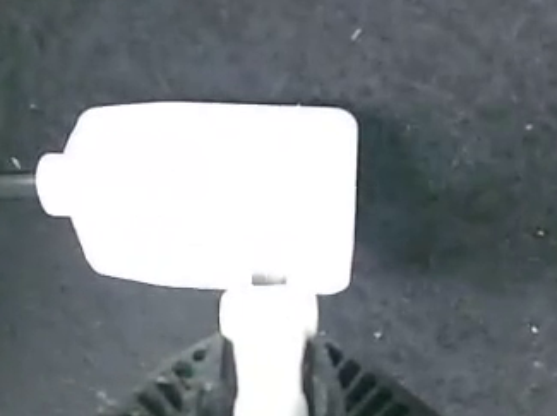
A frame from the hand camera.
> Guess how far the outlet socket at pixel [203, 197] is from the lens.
about 12.7 cm
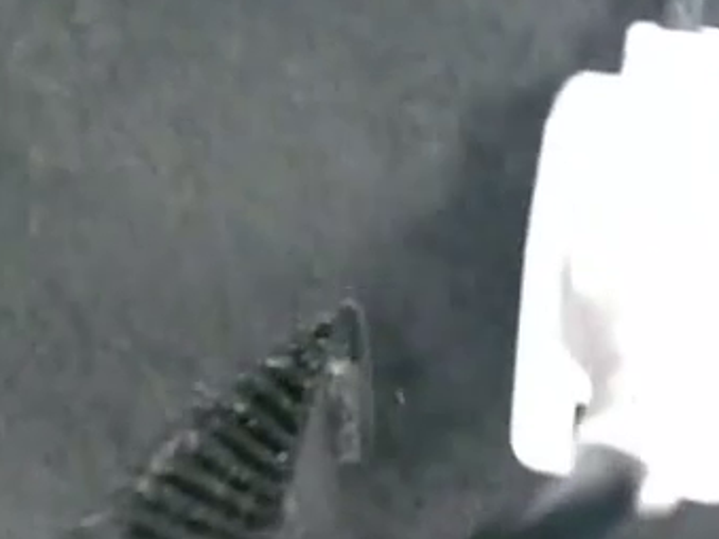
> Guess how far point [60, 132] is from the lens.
about 13.0 cm
